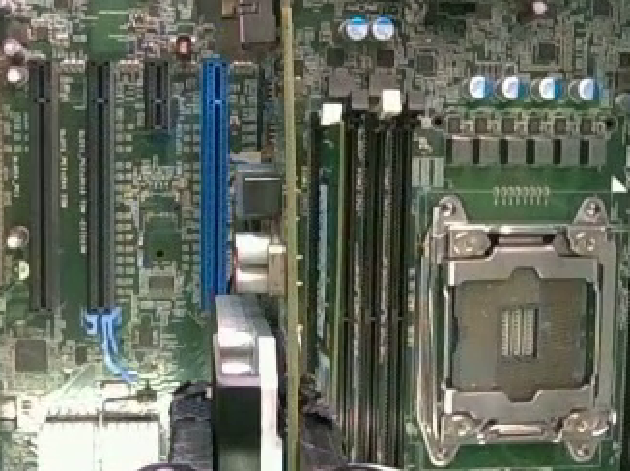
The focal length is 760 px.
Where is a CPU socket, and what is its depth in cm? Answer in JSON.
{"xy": [520, 302], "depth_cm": 28.5}
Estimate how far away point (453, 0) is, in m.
0.278
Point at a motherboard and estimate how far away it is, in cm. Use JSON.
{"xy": [509, 124], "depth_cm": 28.1}
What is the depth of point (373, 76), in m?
0.274
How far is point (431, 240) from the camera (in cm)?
28.0
